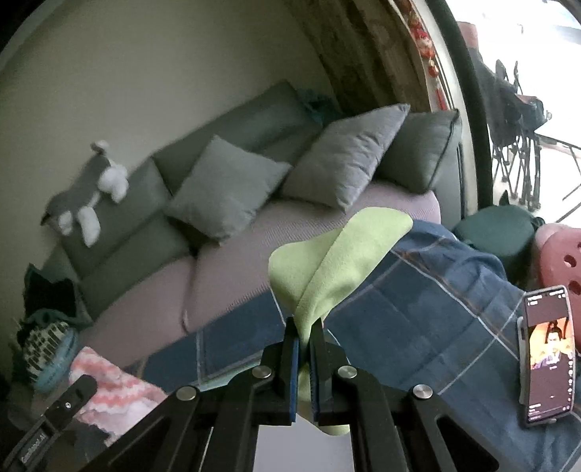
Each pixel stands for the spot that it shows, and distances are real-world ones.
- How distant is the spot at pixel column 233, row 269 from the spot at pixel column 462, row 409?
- Close to 56.6 cm.
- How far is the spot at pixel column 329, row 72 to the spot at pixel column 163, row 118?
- About 90.6 cm, straight-line.
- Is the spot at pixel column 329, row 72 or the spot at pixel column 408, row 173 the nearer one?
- Going with the spot at pixel column 408, row 173.
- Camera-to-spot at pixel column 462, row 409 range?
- Its depth is about 15.4 cm.
